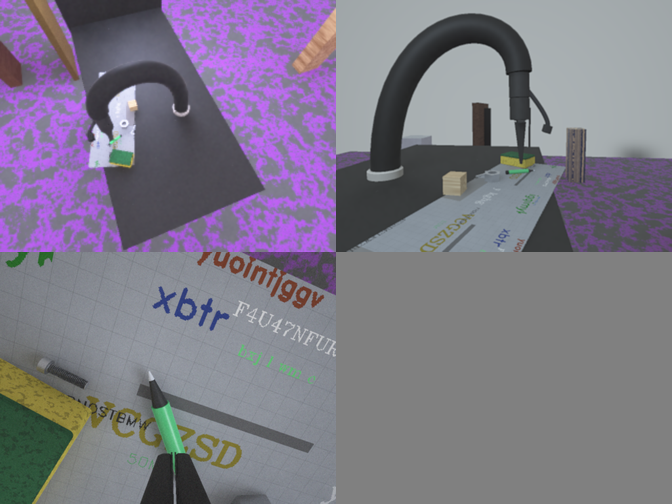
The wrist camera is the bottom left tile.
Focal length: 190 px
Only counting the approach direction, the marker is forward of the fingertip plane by 2 cm.
